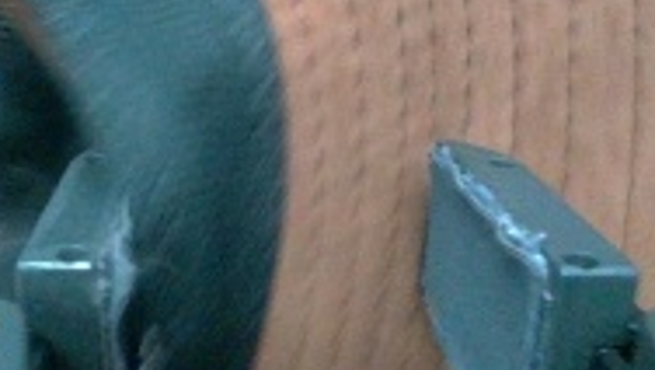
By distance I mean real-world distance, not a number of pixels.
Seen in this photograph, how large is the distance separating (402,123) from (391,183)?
0.010 m

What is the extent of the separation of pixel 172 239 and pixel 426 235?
45 mm

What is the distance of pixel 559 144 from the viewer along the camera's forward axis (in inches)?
5.51

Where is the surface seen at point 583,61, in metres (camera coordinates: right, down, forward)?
(0.045, -0.022, 0.143)

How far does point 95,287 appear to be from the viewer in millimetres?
72

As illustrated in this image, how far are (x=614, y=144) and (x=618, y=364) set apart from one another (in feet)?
0.241

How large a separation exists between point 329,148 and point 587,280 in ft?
0.192

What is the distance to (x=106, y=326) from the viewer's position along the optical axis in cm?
7.4

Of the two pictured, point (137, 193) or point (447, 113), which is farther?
point (447, 113)

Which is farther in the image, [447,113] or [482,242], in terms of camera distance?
[447,113]

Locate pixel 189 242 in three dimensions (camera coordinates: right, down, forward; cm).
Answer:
(-1.8, 0.7, 9.7)

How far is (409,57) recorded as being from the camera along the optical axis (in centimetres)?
13.6

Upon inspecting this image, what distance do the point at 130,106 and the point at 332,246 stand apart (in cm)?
3.7

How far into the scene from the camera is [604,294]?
0.077 m

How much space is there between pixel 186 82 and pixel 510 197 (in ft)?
0.164

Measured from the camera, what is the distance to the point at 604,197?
14.4 centimetres

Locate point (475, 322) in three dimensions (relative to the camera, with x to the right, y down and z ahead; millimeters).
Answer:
(17, 16, 92)

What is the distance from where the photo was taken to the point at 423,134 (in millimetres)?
125

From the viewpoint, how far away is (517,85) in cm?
13.8

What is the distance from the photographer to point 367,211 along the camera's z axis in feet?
0.379
